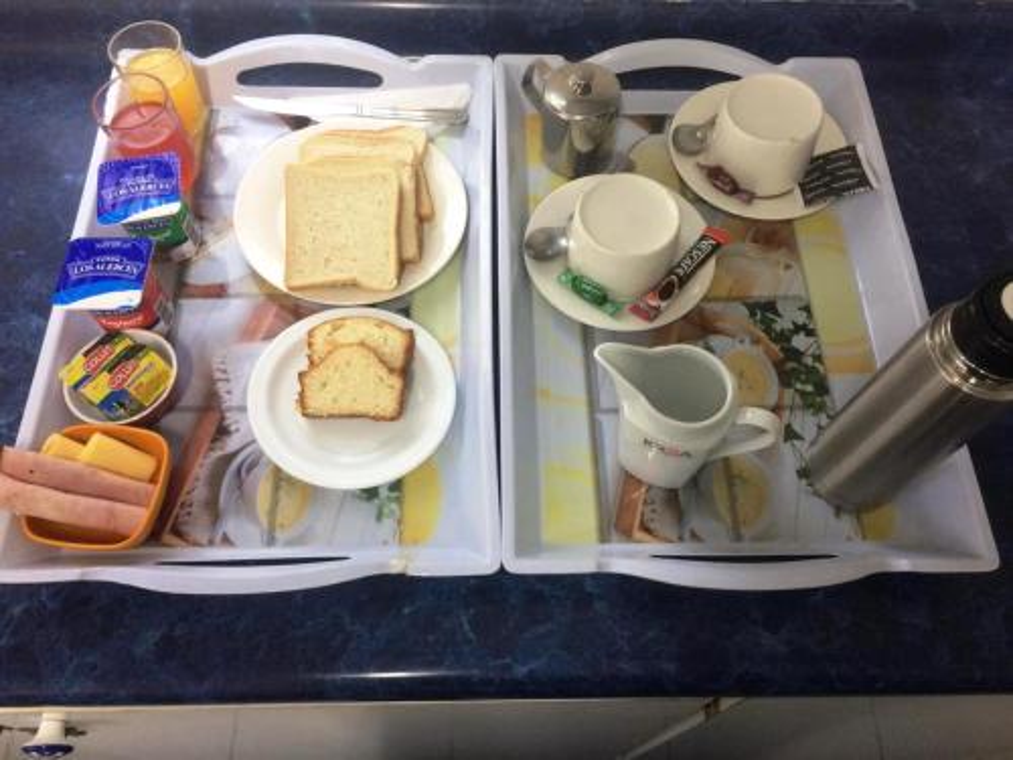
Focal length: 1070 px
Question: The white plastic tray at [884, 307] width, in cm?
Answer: 34.6

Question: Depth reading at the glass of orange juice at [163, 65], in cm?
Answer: 91.1

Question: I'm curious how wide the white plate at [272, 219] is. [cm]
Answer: 19.0

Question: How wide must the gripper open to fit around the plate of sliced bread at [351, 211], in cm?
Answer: 19.3

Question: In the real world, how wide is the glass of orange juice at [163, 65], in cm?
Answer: 5.7

